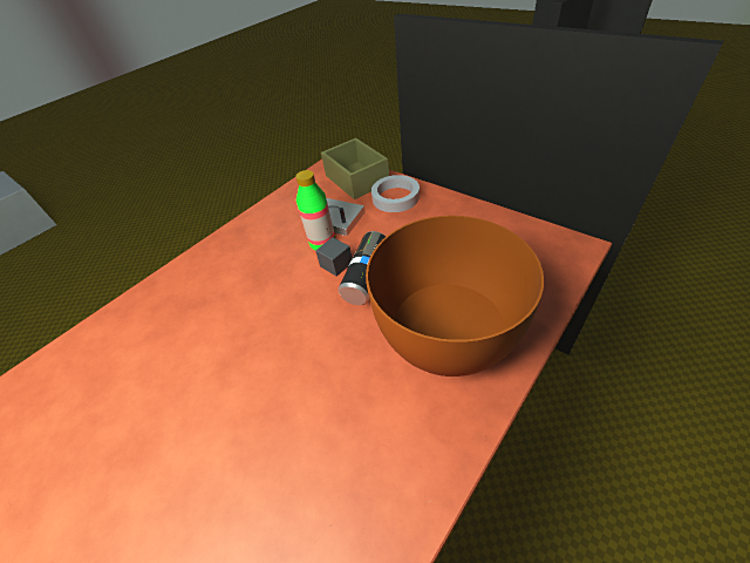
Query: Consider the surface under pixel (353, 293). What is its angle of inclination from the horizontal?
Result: 89 deg
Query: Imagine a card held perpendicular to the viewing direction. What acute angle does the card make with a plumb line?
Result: 47 deg
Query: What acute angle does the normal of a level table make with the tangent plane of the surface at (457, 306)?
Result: 90 deg
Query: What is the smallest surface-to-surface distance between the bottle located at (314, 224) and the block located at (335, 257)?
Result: 2.3cm
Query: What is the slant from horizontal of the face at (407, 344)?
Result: 87 deg
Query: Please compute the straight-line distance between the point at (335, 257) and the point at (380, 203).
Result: 19.6cm
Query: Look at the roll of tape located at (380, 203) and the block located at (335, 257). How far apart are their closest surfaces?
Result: 15.0cm
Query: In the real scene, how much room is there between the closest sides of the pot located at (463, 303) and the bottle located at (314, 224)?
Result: 17.0cm
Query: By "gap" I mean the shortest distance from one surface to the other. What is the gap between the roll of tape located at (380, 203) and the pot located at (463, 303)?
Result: 19.6cm
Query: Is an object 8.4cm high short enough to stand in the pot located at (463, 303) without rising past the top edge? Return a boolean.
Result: True
